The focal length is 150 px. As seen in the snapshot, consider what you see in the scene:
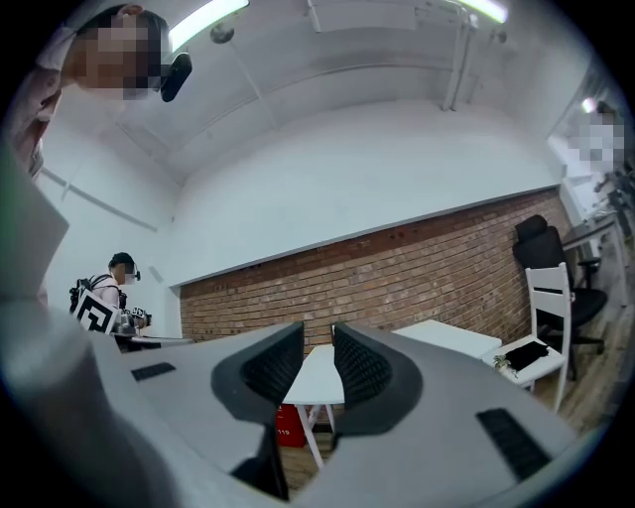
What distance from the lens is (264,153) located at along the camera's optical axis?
1430 mm

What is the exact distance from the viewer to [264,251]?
1.071m

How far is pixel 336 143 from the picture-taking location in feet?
4.021

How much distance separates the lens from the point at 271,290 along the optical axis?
3.686ft

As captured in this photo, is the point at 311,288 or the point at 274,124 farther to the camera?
the point at 274,124

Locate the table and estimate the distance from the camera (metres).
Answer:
(319, 382), 0.475 metres

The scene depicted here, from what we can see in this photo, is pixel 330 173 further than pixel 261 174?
No

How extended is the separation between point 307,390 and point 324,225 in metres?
0.905

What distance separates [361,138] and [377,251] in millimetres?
1075

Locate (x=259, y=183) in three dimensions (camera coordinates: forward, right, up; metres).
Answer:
(1.298, -0.565, 0.653)

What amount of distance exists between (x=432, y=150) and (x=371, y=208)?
0.882 metres

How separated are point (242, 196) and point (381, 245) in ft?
4.273

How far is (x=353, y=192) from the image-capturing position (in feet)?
3.391

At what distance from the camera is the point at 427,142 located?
101.8 centimetres

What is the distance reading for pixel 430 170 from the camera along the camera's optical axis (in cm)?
94.0

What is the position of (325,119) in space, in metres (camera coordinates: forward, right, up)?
(1.394, 0.081, 1.522)

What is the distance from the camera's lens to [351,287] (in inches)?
39.06
